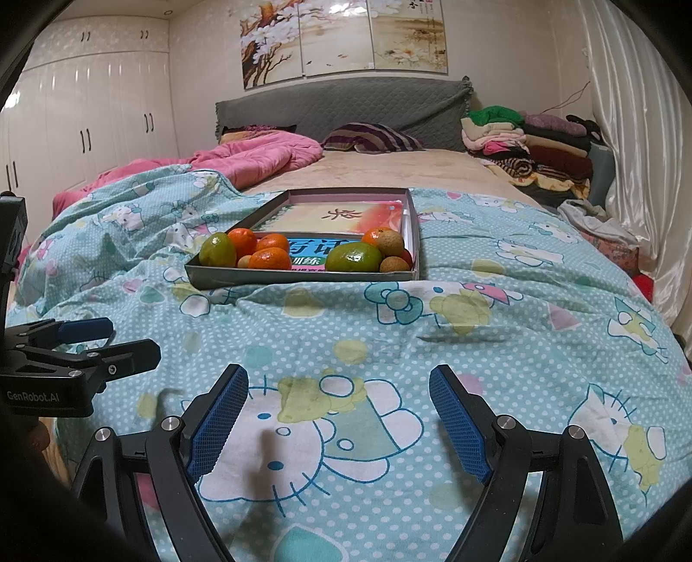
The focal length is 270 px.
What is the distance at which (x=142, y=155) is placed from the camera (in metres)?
1.813

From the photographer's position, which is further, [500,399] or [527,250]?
[527,250]

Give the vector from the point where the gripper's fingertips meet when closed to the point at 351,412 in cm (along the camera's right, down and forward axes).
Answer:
(0.5, 3.1, 1.5)

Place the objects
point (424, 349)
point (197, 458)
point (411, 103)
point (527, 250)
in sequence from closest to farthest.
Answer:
point (197, 458), point (424, 349), point (527, 250), point (411, 103)

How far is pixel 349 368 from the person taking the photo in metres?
0.169

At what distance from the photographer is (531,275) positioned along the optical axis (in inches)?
8.57

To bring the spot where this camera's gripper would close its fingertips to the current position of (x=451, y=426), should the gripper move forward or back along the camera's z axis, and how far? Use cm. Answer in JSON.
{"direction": "back", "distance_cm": 4.5}

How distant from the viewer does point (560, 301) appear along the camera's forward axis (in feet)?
0.591

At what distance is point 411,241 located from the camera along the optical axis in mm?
290

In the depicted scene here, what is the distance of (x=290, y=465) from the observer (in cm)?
11.0

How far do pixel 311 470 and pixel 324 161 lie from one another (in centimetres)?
120.8

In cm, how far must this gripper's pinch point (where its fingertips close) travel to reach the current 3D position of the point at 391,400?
4.2

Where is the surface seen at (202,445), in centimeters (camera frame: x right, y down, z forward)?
(-4.2, 4.5, 6.4)

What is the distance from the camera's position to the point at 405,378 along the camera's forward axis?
0.156 m

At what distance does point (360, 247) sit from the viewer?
0.220 metres

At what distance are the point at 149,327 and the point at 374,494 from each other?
22.1cm

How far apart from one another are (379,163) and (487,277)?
2.943ft

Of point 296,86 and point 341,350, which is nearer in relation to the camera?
point 341,350

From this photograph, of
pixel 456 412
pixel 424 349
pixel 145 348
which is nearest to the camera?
pixel 456 412

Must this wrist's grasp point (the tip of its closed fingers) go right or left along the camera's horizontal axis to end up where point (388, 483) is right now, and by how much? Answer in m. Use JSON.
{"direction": "right", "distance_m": 0.021}

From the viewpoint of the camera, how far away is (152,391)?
14.2 cm

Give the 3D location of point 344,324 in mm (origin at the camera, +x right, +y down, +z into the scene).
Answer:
(2, 21, 194)

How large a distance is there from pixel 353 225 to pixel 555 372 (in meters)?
0.284

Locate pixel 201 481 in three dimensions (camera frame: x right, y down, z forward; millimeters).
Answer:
(-72, 95, 99)

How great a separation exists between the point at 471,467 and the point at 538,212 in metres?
0.557

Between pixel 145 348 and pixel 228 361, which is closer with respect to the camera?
pixel 145 348

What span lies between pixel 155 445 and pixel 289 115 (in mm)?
2346
